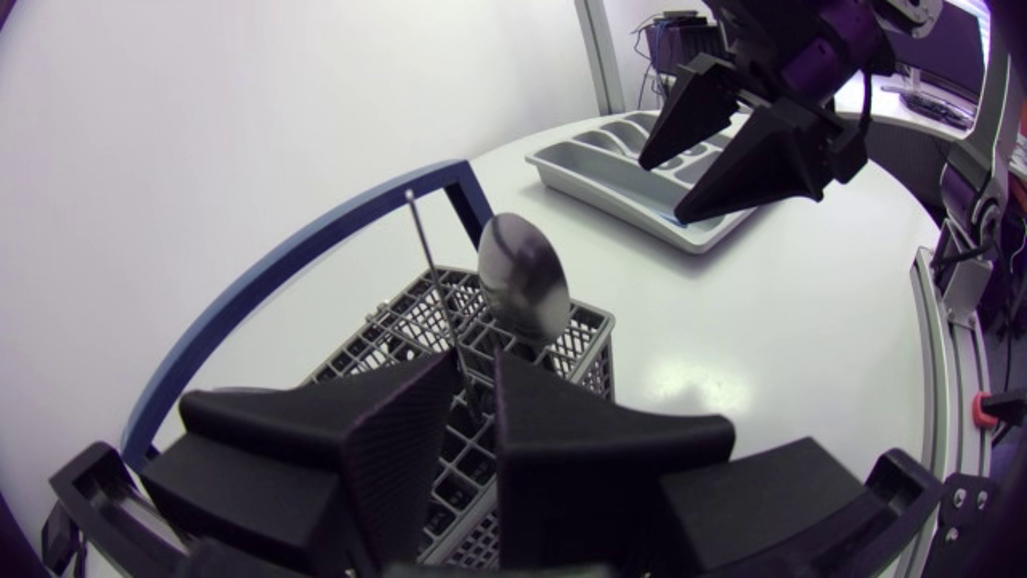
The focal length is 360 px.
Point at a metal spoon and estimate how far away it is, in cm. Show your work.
Pixel: (525, 291)
Endpoints: (482, 235), (564, 328)
Span in the image = √((564 − 482)² + (328 − 235)²) = 124 px
Physical span ≈ 4.3 cm
Depth = focal length × physical span ÷ span in the image = 360 × 4.3 ÷ 124 = 12.5 cm
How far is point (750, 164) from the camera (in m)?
0.137
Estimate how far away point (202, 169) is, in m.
0.451
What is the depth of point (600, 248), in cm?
43.0
